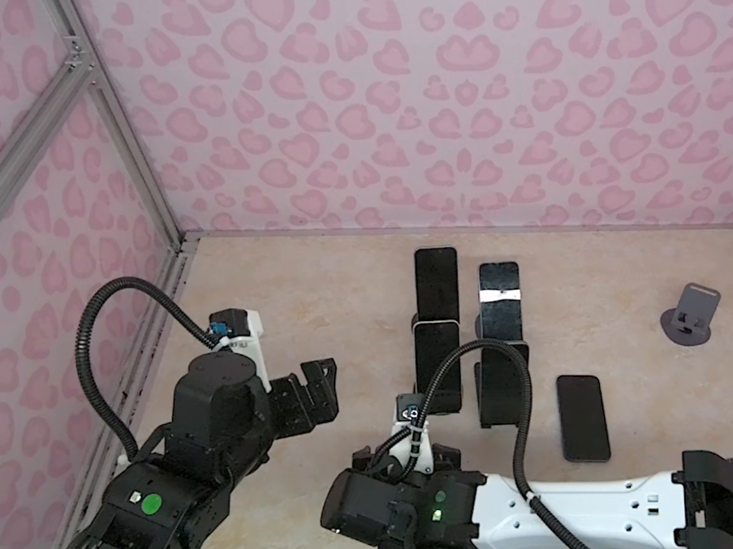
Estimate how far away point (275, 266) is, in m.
1.193
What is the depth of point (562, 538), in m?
0.473
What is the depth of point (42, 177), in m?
0.873
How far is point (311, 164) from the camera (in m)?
1.135
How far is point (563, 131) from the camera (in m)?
1.095
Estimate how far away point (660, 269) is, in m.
1.183
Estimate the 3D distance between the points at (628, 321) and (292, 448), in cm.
61.8
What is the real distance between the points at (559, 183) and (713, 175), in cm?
29.6
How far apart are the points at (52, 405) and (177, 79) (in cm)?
54.4
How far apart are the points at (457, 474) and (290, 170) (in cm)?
75.5
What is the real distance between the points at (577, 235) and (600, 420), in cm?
42.1
